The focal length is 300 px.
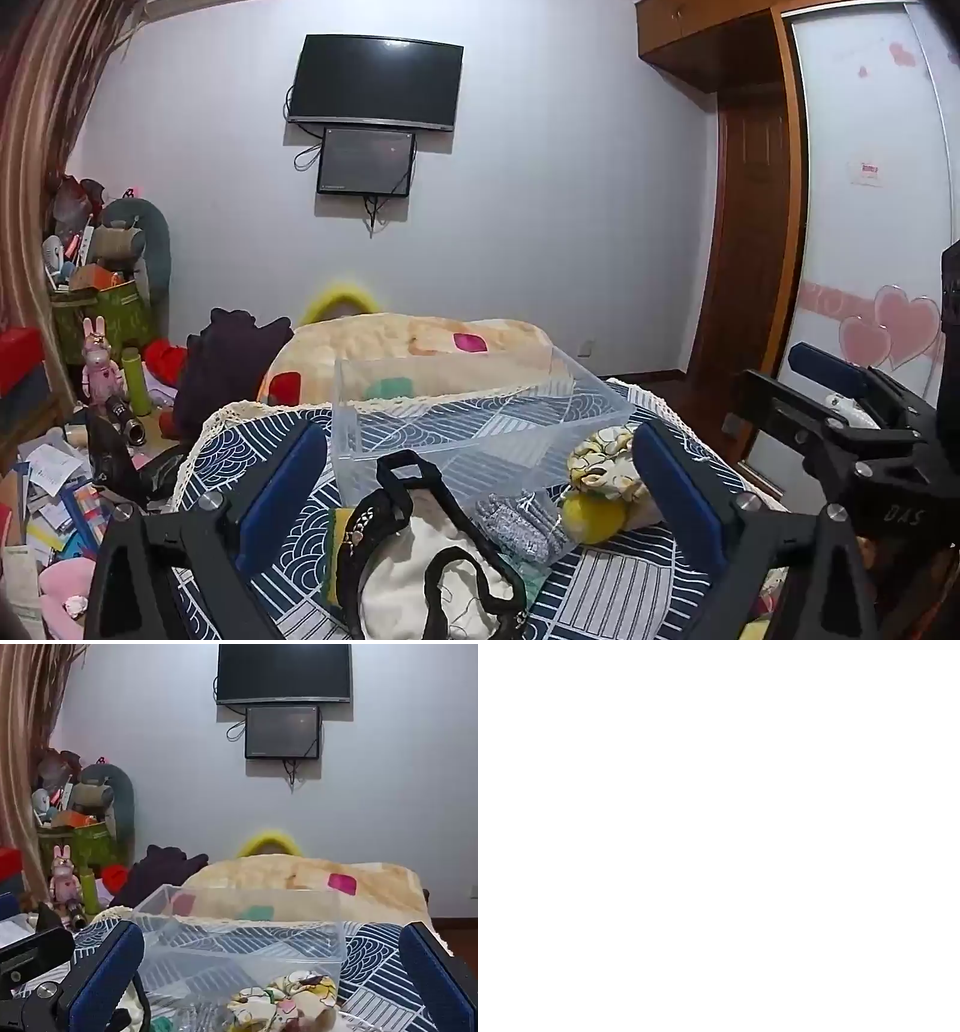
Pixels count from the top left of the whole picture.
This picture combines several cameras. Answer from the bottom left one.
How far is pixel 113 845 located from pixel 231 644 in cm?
138.6

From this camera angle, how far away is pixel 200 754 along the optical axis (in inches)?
68.58

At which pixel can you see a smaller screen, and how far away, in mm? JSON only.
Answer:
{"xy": [282, 732], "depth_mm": 1514}

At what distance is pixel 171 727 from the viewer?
5.767 ft

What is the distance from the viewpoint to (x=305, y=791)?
1617 mm

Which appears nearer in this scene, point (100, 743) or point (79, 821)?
point (79, 821)

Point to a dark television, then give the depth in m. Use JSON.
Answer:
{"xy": [284, 666], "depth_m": 1.445}

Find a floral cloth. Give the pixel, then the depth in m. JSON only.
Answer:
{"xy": [282, 1003], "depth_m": 0.190}

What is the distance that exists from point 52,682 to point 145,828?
1.361m

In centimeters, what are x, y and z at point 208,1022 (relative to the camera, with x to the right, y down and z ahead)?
(-3.0, 16.0, 23.1)

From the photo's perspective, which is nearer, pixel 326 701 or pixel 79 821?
pixel 326 701

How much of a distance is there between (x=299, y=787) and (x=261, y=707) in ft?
1.582

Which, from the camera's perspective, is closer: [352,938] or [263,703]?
[352,938]

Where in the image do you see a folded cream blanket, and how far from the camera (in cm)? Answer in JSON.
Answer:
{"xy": [302, 873], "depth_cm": 88.4}

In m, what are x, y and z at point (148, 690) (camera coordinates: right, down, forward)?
(-0.604, -0.947, 1.757)

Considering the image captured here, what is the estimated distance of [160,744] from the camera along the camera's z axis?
1.799m

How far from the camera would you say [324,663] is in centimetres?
138.4

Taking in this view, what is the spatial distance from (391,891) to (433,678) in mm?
1315

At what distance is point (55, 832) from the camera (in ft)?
5.109

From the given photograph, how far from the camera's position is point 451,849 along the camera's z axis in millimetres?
1430

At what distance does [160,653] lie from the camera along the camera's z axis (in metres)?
1.687
